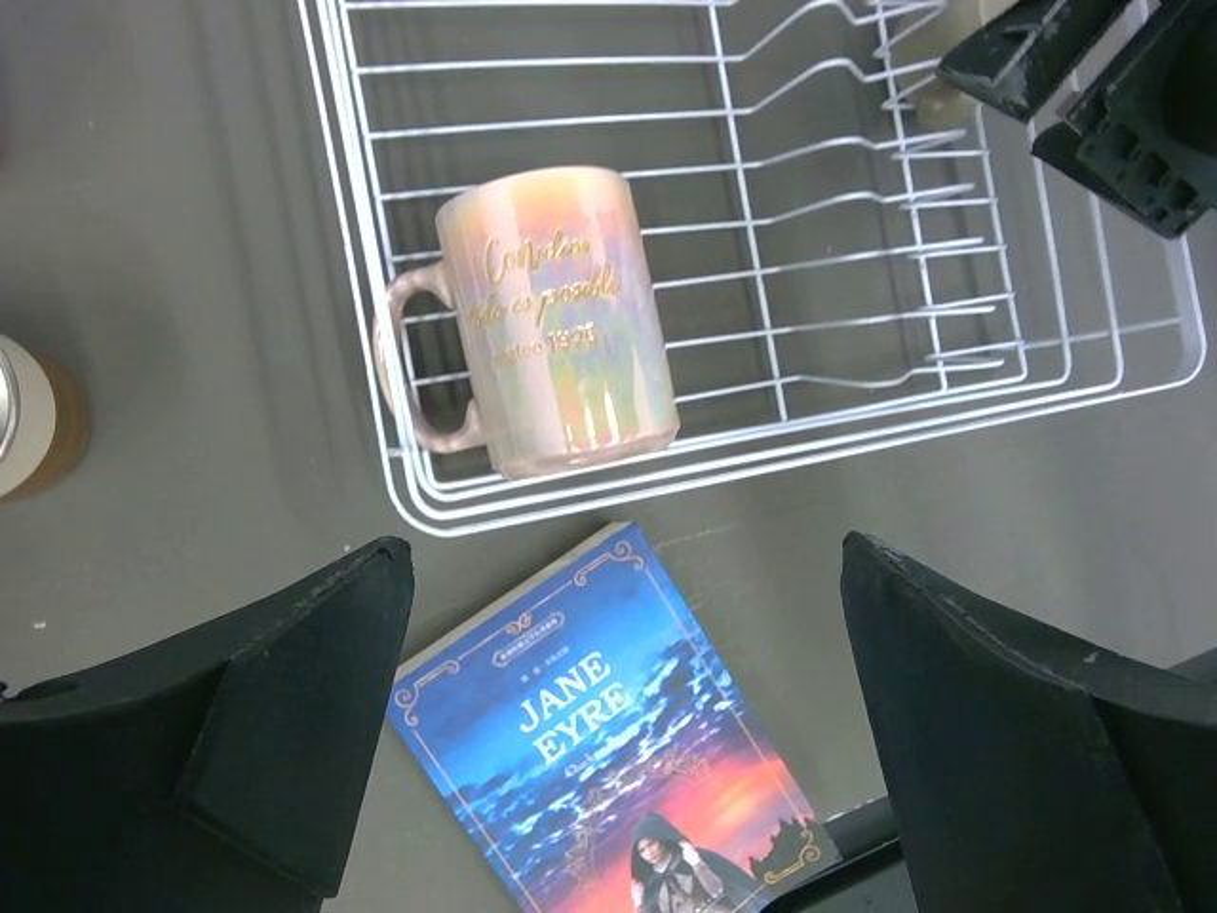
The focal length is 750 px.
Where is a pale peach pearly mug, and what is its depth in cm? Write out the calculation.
Position in the image: (542, 274)
Edge pixels: (486, 186), (543, 473)
Size in pixels = sqrt((543 - 486)**2 + (473 - 186)**2) = 293 px
True size ~ 11.3 cm
Distance from the camera = focal length * true size / size in pixels = 750 * 11.3 / 293 = 28.9 cm
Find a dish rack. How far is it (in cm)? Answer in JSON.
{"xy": [877, 280], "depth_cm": 45.1}
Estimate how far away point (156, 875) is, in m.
0.072
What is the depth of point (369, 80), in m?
0.368
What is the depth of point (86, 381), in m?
0.329
